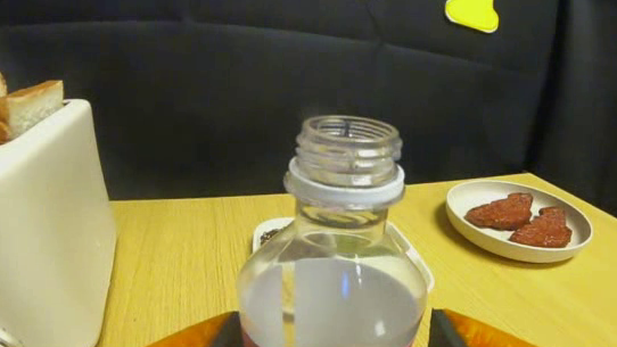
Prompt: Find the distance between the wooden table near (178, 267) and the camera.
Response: approximately 31.6 cm

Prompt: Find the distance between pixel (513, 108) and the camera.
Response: approximately 80.7 cm

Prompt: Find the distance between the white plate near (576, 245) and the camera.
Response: approximately 35.6 cm

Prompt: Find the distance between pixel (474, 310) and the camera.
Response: approximately 28.3 cm

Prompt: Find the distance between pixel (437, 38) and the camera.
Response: approximately 63.0 cm

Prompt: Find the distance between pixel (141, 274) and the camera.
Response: approximately 30.0 cm

